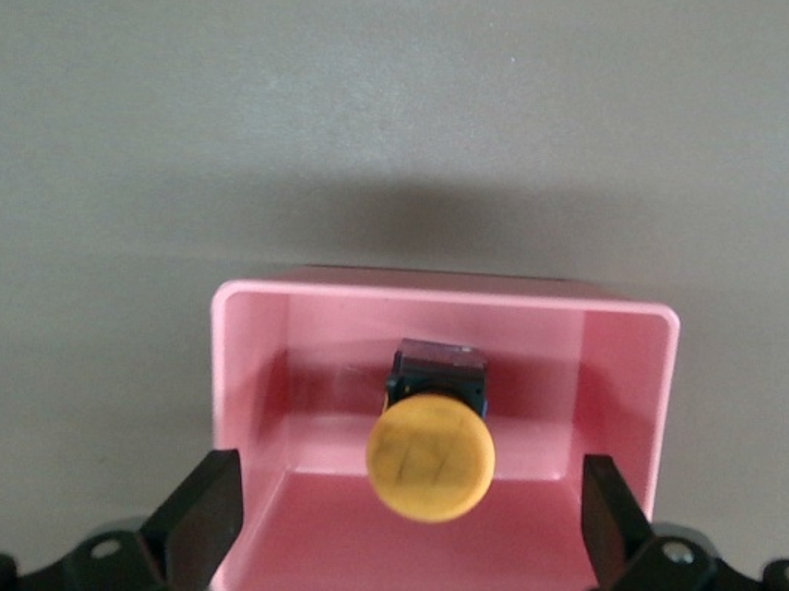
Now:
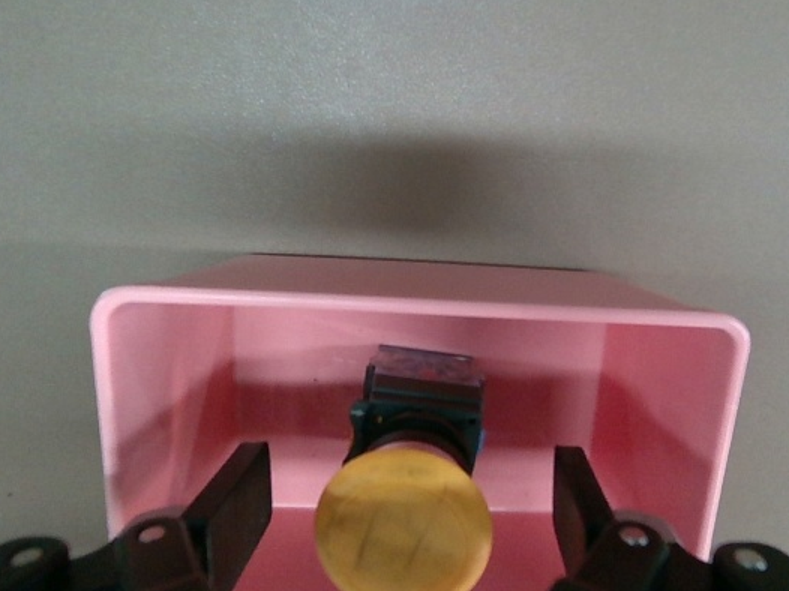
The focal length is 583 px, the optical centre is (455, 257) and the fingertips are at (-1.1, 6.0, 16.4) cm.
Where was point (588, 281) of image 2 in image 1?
[566, 284]
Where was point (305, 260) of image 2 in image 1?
[347, 269]
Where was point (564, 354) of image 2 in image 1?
[546, 346]
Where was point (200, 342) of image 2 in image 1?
[271, 330]
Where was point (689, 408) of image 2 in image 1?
[638, 381]
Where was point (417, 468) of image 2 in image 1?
[441, 408]
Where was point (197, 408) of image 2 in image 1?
[265, 382]
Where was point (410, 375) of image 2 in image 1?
[429, 359]
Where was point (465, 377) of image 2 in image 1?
[472, 361]
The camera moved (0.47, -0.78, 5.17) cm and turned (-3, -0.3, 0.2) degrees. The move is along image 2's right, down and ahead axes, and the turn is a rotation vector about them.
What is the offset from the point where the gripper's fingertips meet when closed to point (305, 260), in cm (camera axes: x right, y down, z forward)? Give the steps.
Match in image 1: (347, 269)
Lens distortion: small
Without the rotation = (347, 269) rotated by (3, 0.3, -0.2) degrees = (350, 239)
Disparity in x = 350 - 305 = 45 px
Pixels from centre = 350 - 455 = -105 px
Depth = (focal length × move right - pixels from centre × move ahead) / disparity = (583 × 0.47 - (-105) × 5.17) / 45 = (274.01 - (-542.85)) / 45 = 816.86 / 45 = 18.2 cm
Right of the camera = (x - centre x) × depth / focal length = (305 - 455) × 18.2 / 583 = -4.7 cm
Down from the camera = (y - centre y) × depth / focal length = (260 - 257) × 18.2 / 583 = 0.1 cm
From the fingertips = (right, down, depth) - fingertips = (-4.7, 0.1, 18.2) - (-1.1, 6.0, 16.4) = (-3.6, -5.9, 1.8) cm
Is that point where the fingertips would close? no
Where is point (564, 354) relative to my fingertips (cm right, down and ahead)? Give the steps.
Match in image 1: (546, 346)
Lens distortion: small
Without the rotation = (546, 346) rotated by (3, 0.3, -0.2) degrees = (549, 315)
Disparity in y = 315 - 354 = -39 px
Pixels from centre = 315 - 257 = 58 px
Depth = (focal length × move down - pixels from centre × move ahead) / disparity = (583 × (-0.78) - 58 × 5.17) / (-39) = (-454.74 - 299.86) / (-39) = -754.6 / (-39) = 19.3 cm
Right of the camera = (x - centre x) × depth / focal length = (564 - 455) × 19.3 / 583 = 3.6 cm
Down from the camera = (y - centre y) × depth / focal length = (354 - 257) × 19.3 / 583 = 3.2 cm
From the fingertips = (right, down, depth) - fingertips = (3.6, 3.2, 19.3) - (-1.1, 6.0, 16.4) = (4.7, -2.8, 2.9) cm
Is that point where the fingertips would close? no
